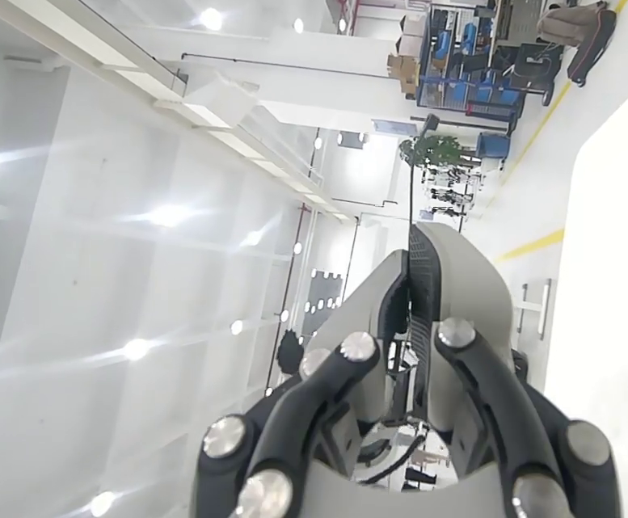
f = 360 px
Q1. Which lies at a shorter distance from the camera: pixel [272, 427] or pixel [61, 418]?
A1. Pixel [272, 427].

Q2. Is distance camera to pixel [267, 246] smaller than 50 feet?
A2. Yes.

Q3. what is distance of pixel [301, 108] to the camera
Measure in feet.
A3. 18.2 feet.

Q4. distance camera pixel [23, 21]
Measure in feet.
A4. 14.9 feet.

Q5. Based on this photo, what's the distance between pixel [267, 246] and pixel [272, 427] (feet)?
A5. 27.2 feet.

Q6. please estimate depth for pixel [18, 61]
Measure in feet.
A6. 15.6 feet.

